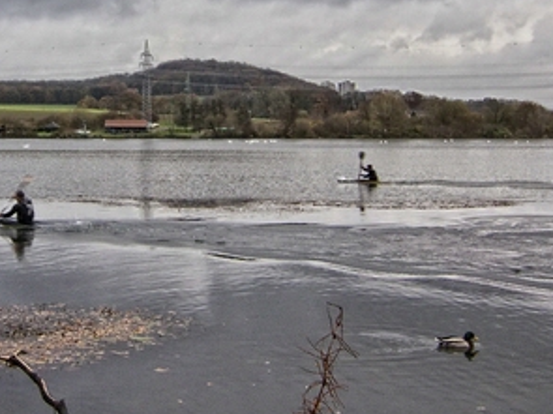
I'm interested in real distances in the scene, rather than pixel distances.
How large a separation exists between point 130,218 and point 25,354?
25.6 metres

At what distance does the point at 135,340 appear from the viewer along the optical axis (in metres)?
18.6

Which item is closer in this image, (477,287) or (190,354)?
(190,354)

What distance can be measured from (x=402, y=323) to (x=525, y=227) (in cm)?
2110

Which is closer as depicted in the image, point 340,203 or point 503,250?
point 503,250

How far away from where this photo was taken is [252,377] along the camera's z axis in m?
16.4

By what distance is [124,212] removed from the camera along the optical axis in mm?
44723

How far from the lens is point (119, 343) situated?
18.2 m

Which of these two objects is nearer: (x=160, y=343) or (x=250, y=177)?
(x=160, y=343)

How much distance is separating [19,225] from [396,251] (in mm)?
13737

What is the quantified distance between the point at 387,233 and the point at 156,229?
29.1 feet

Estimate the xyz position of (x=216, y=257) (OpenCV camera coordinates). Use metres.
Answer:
(-1.95, 1.59, 30.47)

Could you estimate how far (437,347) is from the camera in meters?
18.7

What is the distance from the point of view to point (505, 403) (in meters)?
15.4

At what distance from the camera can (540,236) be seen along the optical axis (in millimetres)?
37394

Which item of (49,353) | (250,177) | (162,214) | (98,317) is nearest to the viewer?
(49,353)

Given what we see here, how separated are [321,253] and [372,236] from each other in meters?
5.32

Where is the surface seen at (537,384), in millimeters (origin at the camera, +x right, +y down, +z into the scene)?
(4109, 2875, 16407)

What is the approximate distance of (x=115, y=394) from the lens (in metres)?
14.9

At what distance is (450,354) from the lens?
18.2m

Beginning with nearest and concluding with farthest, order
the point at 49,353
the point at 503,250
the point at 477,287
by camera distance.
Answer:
the point at 49,353
the point at 477,287
the point at 503,250

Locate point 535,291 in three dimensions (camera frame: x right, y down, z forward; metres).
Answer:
(6.26, 2.10, 25.19)

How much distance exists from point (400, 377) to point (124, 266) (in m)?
13.3
